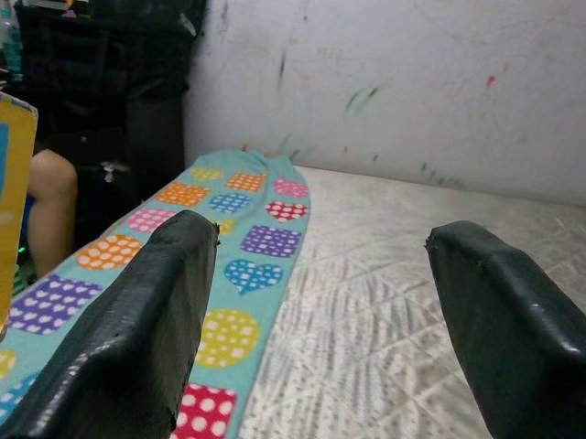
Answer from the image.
Depth to the spot at column 439, row 374, please.
61.1 centimeters.
Q: distance between the spot at column 517, row 302 and the spot at column 432, row 316?
74.0 centimeters.
How far does the camera sit from the spot at column 354, row 399?
55.7 centimeters.
distance from camera to the spot at column 68, row 163?
104.5 centimeters.
Please report the distance between the lens and the spot at column 189, row 400.
53.4 centimeters.
Camera distance of the spot at column 432, row 316?
74.0 centimeters.
depth from camera for the spot at column 517, row 302
6.5 centimeters.
